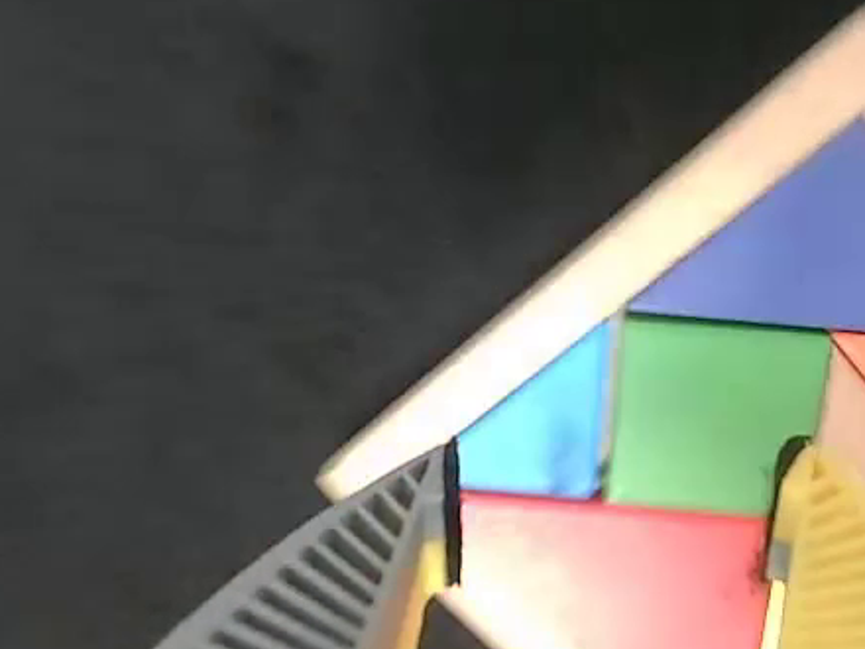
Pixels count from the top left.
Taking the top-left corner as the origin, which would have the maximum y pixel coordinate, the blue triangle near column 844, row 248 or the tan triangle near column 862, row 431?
the tan triangle
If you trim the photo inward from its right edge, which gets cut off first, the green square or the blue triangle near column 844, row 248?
the blue triangle
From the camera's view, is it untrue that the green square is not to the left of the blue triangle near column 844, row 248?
yes
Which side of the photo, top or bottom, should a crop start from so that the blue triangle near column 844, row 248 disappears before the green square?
top
